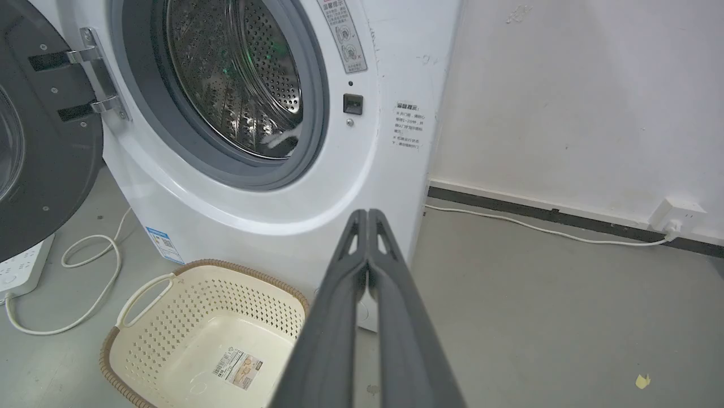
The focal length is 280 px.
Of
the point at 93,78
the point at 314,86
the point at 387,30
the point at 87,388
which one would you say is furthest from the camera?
the point at 87,388

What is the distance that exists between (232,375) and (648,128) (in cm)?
107.4

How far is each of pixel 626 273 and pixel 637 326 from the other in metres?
0.164

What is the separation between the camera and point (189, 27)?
0.432m

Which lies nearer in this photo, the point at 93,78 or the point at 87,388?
the point at 93,78

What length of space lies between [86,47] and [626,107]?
105.9 cm

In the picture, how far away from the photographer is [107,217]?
2.912ft

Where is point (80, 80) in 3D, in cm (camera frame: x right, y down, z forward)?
(-43.2, -21.5, 40.8)

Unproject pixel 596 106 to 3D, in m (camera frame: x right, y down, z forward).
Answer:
(0.550, -0.274, 0.654)

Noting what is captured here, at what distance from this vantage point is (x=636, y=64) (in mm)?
584

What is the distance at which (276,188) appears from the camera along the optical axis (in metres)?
0.462

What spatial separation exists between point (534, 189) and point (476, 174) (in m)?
0.167

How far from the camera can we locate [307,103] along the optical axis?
0.349 m

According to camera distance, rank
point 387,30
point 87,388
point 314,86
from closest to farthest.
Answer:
1. point 387,30
2. point 314,86
3. point 87,388

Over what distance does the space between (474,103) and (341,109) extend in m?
0.533

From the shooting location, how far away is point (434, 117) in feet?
0.971

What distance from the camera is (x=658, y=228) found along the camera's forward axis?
0.789 meters

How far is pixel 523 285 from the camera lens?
28.22 inches

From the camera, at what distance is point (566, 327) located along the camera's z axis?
2.098 ft

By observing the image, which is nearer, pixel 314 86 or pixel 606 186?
pixel 314 86

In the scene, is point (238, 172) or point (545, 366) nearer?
point (238, 172)

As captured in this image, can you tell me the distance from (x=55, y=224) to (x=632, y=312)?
4.014ft

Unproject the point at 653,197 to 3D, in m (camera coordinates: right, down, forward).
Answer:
(0.782, -0.066, 0.735)
